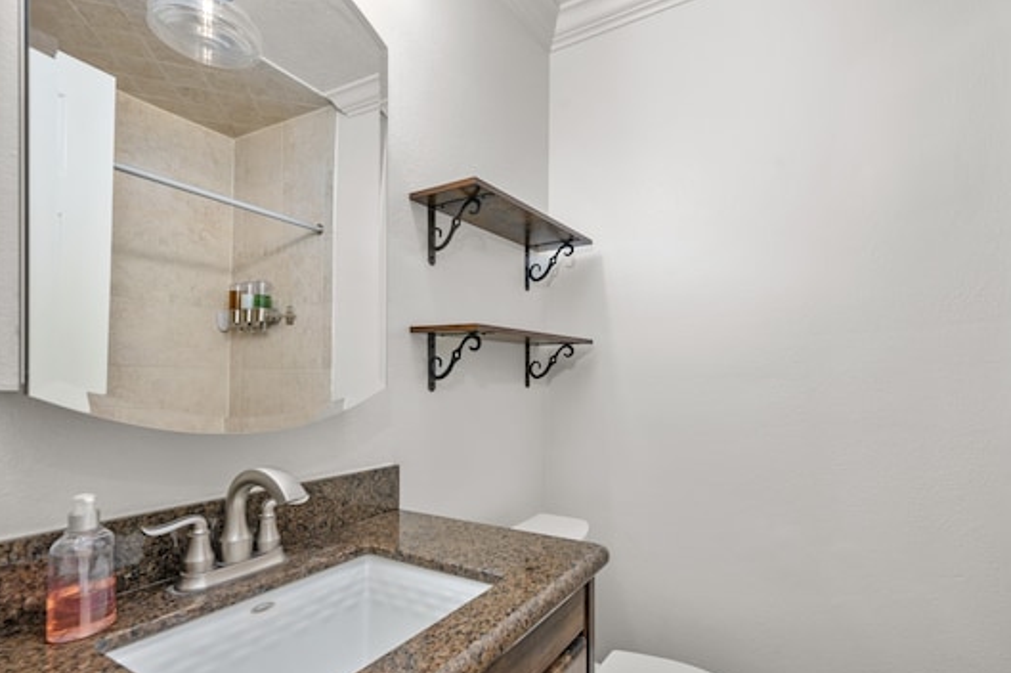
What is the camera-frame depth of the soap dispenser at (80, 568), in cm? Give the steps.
Opposite edges: (80, 494), (80, 640)
Real span across the line of sight ≈ 17.4 cm
Span in pixels = 640 - 494 = 146 px
Focal length ≈ 500 px
Distance = focal length · real span / span in pixels = 500 · 17.4 / 146 = 59.6 cm
